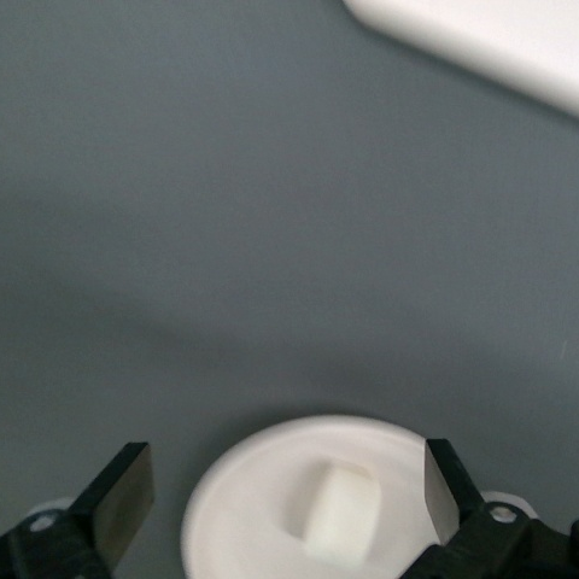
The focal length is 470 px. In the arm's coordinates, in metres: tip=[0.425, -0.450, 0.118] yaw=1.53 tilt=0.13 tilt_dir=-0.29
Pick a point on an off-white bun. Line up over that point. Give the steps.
Off-white bun: at (340, 513)
Spot straight below the gripper: (310, 347)
Offset right in the picture ≈ 0.018 m
Offset up in the picture ≈ -0.116 m
Picture right, in the arm's axes = (cos(yaw), sin(yaw)) = (cos(1.53), sin(1.53)) = (0.041, 0.999)
Picture up, in the arm's axes = (-sin(yaw), cos(yaw)) = (-0.999, 0.041)
Move = offset right · picture right + offset up · picture up = 0.018 · (0.041, 0.999) + (-0.116) · (-0.999, 0.041) = (0.117, 0.013) m
Target = tip + move = (0.425, -0.450) + (0.117, 0.013) = (0.542, -0.437) m
Distance to move = √(0.117² + 0.013²) = 0.118 m
Lined up already (within 0.02 m)? 0.118 ≥ 0.02, so no
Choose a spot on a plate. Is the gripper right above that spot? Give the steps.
Plate: at (244, 520)
Spot straight below the gripper: (310, 347)
Offset right in the picture ≈ -0.047 m
Offset up in the picture ≈ -0.121 m
Picture right, in the arm's axes = (cos(yaw), sin(yaw)) = (cos(1.53), sin(1.53)) = (0.041, 0.999)
Picture up, in the arm's axes = (-sin(yaw), cos(yaw)) = (-0.999, 0.041)
Move = offset right · picture right + offset up · picture up = -0.047 · (0.041, 0.999) + (-0.121) · (-0.999, 0.041) = (0.119, -0.052) m
Target = tip + move = (0.425, -0.450) + (0.119, -0.052) = (0.544, -0.502) m
Distance to move = √(0.119² + (-0.052)²) = 0.130 m
Lined up (within 0.02 m)? 0.130 ≥ 0.02, so no
